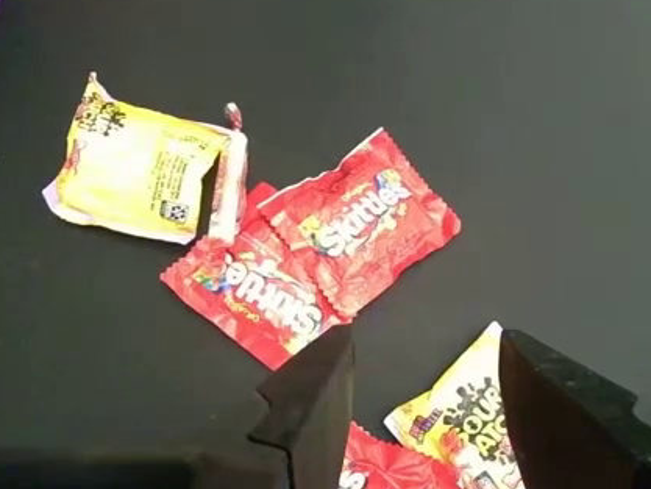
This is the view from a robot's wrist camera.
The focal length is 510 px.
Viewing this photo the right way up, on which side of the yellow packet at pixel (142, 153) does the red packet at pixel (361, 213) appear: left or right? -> right
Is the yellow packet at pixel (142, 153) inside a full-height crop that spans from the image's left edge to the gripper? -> yes
